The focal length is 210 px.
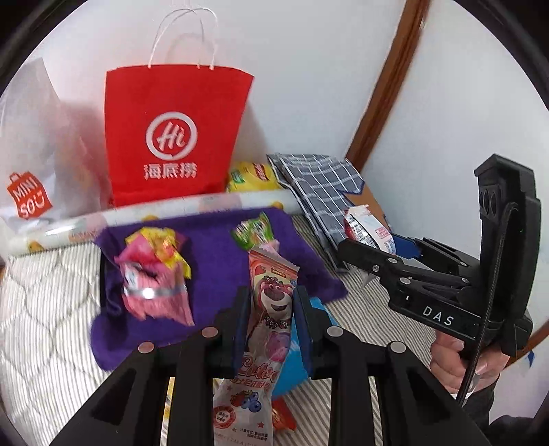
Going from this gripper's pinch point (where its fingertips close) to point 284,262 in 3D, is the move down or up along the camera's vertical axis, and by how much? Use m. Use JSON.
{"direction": "up", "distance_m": 0.019}

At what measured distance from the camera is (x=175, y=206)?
325mm

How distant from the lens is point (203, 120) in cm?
28.3

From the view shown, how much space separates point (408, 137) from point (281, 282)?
63.3 cm

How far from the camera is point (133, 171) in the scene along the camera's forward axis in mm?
289

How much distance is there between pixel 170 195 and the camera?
0.358 meters

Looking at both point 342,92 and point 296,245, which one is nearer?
point 296,245

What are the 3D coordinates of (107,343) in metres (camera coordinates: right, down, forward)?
(-0.179, 0.116, 0.155)

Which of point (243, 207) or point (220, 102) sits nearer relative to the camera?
point (220, 102)

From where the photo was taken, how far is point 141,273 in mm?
213

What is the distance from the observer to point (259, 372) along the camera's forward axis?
0.287ft

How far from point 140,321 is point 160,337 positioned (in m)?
0.035

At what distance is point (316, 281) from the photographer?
1.075 ft

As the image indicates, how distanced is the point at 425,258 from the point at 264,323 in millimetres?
161

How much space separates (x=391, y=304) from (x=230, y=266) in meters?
0.260

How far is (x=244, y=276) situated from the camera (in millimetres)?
322

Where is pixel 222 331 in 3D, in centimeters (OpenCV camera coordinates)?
(-1.9, 3.6, 7.4)

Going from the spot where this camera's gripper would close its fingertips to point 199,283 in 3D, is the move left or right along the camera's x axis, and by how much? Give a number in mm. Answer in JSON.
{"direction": "left", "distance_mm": 104}

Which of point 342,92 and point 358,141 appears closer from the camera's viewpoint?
point 342,92

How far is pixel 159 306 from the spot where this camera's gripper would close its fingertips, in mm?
156

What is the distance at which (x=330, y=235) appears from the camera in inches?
15.05

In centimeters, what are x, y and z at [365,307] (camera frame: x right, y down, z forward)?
(17.4, 12.8, 34.4)

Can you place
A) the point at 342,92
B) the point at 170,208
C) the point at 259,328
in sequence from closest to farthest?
1. the point at 259,328
2. the point at 170,208
3. the point at 342,92

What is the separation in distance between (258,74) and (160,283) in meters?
0.438

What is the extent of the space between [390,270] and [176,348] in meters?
0.129

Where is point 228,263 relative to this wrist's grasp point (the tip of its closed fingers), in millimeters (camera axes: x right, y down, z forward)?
(-67, 6, 198)

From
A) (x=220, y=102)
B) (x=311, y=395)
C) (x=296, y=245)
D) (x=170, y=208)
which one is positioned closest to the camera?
(x=311, y=395)
